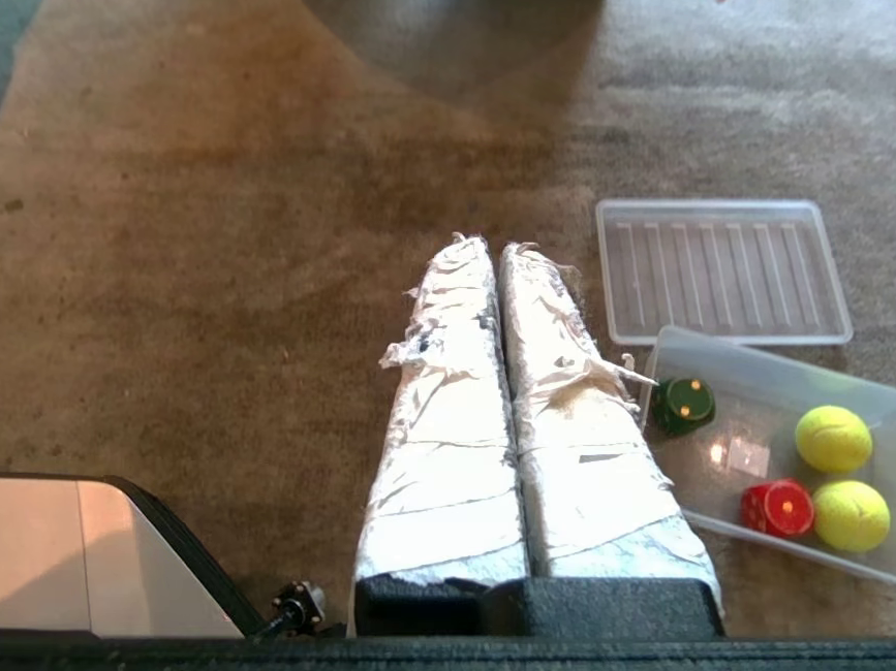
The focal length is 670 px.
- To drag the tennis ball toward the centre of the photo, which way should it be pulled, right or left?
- Left.
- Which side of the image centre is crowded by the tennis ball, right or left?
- Right.
